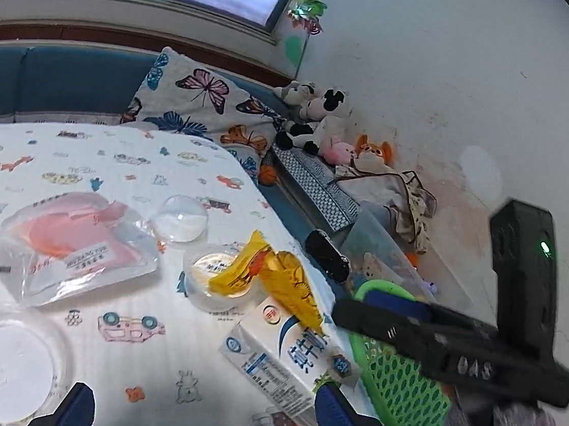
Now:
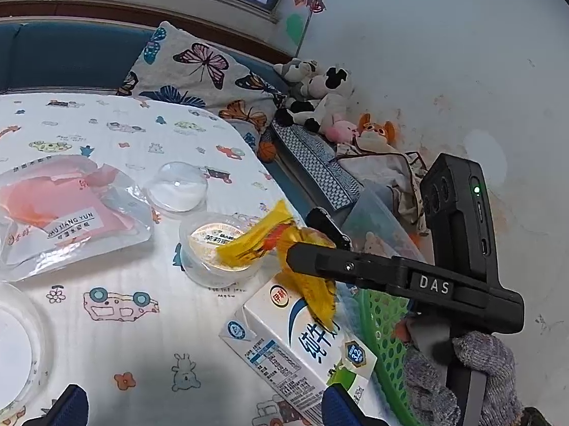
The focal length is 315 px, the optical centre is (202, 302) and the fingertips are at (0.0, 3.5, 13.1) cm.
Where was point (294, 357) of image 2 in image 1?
[283, 368]
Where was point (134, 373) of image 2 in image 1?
[143, 387]
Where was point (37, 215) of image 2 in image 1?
[57, 247]
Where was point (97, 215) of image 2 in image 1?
[110, 248]
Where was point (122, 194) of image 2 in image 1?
[131, 228]
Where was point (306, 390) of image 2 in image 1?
[295, 397]
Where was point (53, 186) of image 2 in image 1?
[69, 221]
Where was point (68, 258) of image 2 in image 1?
[85, 287]
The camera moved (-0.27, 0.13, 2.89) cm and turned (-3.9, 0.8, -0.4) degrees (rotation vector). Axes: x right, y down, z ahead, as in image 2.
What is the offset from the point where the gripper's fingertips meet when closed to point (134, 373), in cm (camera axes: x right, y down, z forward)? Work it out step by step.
In image 1: (143, 387)
Lens distortion: small
Without the rotation = (143, 387) rotated by (3.9, -0.8, 0.4) degrees = (139, 364)
Parallax in y = 364 − 373 = -9 px, too small to triangulate
Depth by eye ≈ 19.0 cm
Right of the camera ≈ -4.3 cm
Down from the camera ≈ 4.4 cm
Offset = (right, down, depth) − fingertips = (-4.3, 4.4, 19.0) − (0.0, 3.5, 13.1) = (-4.3, 0.9, 5.9) cm
Between the fingers? no
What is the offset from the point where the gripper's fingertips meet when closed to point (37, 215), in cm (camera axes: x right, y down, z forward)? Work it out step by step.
In image 1: (57, 247)
Lens distortion: too large to triangulate
Depth by eye ≈ 17.9 cm
Right of the camera ≈ -10.7 cm
Down from the camera ≈ -5.6 cm
Offset = (right, down, depth) − fingertips = (-10.7, -5.6, 17.9) − (0.0, 3.5, 13.1) = (-10.7, -9.1, 4.8) cm
Between the fingers? no
